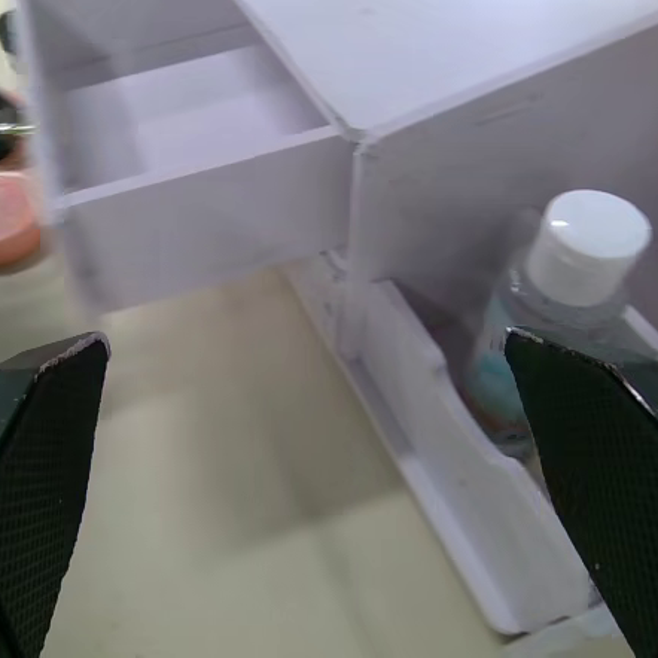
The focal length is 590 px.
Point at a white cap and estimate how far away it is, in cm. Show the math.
Pixel: (593, 237)
Edge pixels: (560, 301), (612, 195)
Size in the image = √((612 − 560)² + (301 − 195)²) = 118 px
Real size ≈ 2.7 cm
Distance = focal length × real size / size in the image = 590 × 2.7 / 118 = 13.5 cm
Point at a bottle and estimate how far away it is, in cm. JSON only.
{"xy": [560, 285], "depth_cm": 14.1}
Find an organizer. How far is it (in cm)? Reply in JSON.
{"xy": [246, 107], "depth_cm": 23.3}
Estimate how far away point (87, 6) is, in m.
0.241
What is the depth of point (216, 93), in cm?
24.1
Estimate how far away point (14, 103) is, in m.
0.206
